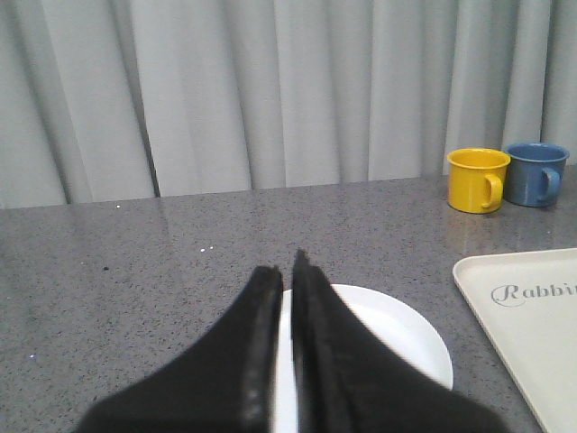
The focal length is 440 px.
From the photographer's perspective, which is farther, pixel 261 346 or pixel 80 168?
pixel 80 168

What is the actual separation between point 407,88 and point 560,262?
0.327 meters

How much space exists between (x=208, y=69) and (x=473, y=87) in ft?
1.303

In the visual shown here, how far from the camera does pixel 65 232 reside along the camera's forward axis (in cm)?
65.1

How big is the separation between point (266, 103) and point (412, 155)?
25.1 cm

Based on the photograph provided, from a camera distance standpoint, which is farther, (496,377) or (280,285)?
(496,377)

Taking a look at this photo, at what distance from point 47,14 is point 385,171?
0.545 metres

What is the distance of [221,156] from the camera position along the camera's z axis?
71.0cm

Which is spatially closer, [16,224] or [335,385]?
[335,385]

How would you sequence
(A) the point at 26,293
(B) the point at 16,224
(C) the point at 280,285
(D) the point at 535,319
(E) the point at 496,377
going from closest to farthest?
(C) the point at 280,285 < (E) the point at 496,377 < (D) the point at 535,319 < (A) the point at 26,293 < (B) the point at 16,224

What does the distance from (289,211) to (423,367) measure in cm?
33.7

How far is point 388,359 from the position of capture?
0.075m

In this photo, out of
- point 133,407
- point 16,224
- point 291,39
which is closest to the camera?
point 133,407

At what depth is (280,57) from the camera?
2.128 ft

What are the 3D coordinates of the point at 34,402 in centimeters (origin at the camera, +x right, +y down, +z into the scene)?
(-20.8, 16.8, 36.3)

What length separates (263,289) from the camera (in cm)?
10.2

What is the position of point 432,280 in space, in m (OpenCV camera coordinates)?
(0.152, 0.089, 0.471)

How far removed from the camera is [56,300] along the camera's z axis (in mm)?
493

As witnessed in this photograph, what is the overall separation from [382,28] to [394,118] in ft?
0.443

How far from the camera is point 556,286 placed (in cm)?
43.7

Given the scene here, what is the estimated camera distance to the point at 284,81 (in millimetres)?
662

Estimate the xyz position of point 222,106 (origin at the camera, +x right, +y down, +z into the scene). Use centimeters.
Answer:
(-10.3, -13.7, 67.7)

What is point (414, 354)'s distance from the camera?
371 millimetres
